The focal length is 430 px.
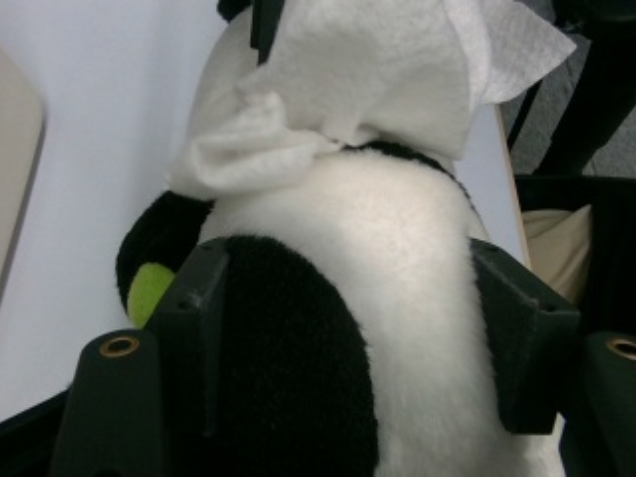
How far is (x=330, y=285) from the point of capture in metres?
0.087

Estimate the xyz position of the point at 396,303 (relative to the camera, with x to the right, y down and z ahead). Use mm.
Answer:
(15, 13, 84)

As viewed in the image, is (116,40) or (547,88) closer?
(116,40)

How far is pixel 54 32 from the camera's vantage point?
305 mm

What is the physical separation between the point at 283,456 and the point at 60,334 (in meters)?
0.209

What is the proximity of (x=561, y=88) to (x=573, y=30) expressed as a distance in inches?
38.61

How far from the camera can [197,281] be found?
77 mm

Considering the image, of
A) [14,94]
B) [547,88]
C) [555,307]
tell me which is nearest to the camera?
[555,307]

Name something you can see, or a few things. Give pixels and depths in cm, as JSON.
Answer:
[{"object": "plush toy", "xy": [352, 247], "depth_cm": 8.6}]

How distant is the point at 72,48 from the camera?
0.986 ft

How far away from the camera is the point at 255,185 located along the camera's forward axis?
9.8 centimetres

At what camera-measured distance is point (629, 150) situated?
3.482 feet

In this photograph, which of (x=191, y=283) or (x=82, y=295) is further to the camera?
(x=82, y=295)

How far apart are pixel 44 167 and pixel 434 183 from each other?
26.7 cm

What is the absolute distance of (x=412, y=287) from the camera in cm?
8.5

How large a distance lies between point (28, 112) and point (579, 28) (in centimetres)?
36.4

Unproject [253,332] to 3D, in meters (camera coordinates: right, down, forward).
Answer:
(-0.013, 0.019, 0.085)

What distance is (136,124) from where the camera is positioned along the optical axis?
282 millimetres
